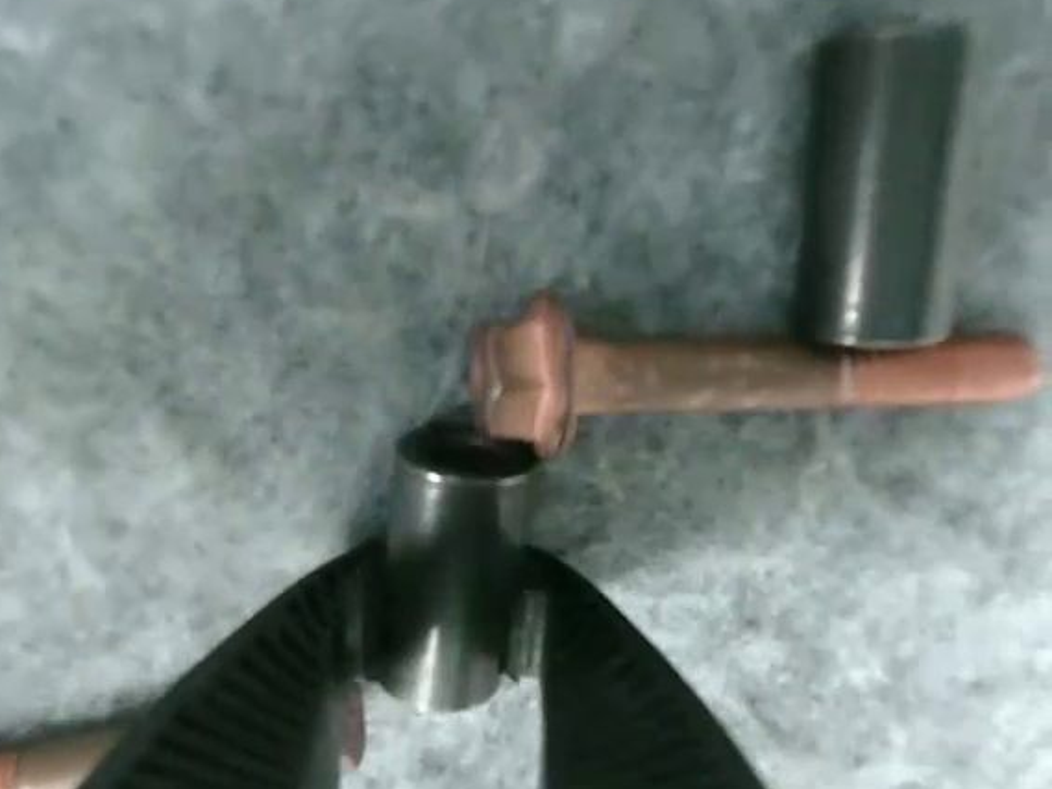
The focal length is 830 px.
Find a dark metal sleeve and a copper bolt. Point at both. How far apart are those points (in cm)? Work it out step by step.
Dark metal sleeve: at (877, 259), depth: about 11.0 cm
Copper bolt: at (540, 377), depth: about 11.4 cm
Gap across the image: about 4.7 cm
Depth gap = 11.4 - 11.0 = 0.4 cm
Total distance = sqrt(gap across the image^2 + depth gap^2) = sqrt(4.7^2 + 0.4^2) = 4.7 cm
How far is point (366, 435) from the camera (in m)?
0.127
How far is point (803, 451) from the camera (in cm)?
12.7
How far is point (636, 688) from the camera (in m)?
0.095
